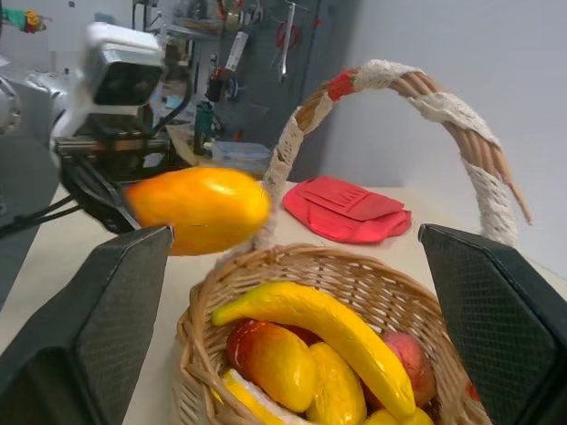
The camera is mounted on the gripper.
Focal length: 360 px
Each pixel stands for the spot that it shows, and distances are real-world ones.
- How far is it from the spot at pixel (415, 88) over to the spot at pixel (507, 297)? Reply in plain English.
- distance from the spot at pixel (415, 88) to the spot at pixel (507, 297) is roughly 13.8cm
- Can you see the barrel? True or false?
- False.
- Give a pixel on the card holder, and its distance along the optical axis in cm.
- I don't see the card holder anywhere in the frame.
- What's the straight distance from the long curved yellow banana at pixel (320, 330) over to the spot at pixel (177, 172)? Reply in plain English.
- The straight-line distance between the long curved yellow banana at pixel (320, 330) and the spot at pixel (177, 172) is 17.1cm.
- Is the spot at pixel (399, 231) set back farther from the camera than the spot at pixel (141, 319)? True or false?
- True.
